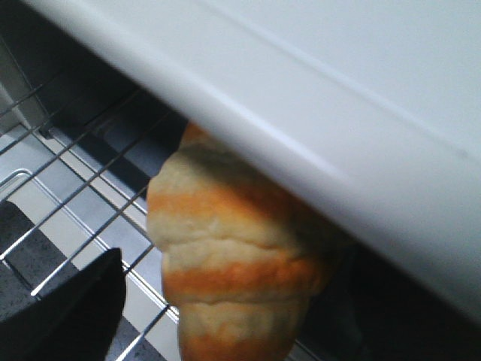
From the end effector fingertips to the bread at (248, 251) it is 1 centimetre.
